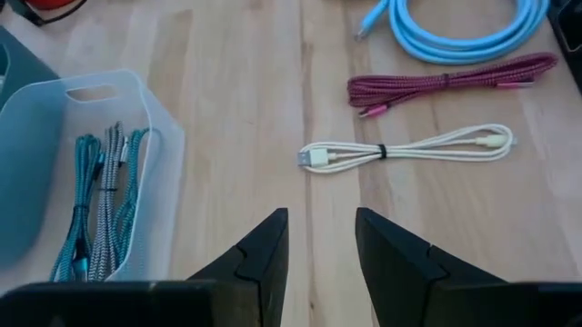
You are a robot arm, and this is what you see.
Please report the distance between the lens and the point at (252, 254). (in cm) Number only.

7.0

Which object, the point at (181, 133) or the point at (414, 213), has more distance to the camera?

point at (181, 133)

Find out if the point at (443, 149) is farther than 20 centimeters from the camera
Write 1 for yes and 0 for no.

1

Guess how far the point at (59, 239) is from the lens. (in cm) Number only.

29.5

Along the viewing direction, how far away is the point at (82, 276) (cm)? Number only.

26.0

